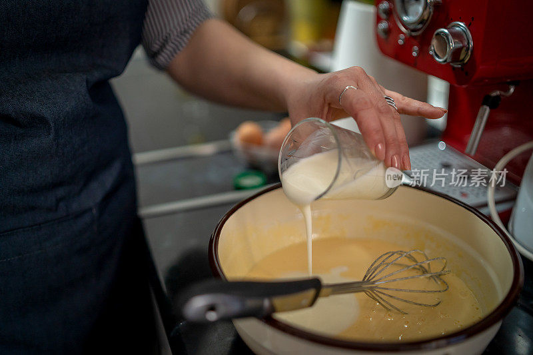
(1) The red rim of bowl or the chrome dial seen at (452, 44): which one is nearer the camera?
(A) the red rim of bowl
(B) the chrome dial
Solution: A
(2) Find the distance between the metal whisk seen at (310, 290) and the camera.
(A) 64 centimetres
(B) 44 centimetres
Solution: A
(3) please estimate depth for the chrome lever
(A) 176 centimetres
(B) 41 centimetres
(C) 85 centimetres
(D) 366 centimetres
Solution: C
(4) What distance is the glass measuring cup from the camera at?
(A) 324 centimetres
(B) 198 centimetres
(C) 120 centimetres
(D) 73 centimetres
Solution: D
(5) In the actual world, the glass measuring cup seen at (331, 164) is how far from the red rim of bowl seen at (390, 346)?
(A) 21 centimetres
(B) 78 centimetres
(C) 40 centimetres
Solution: A
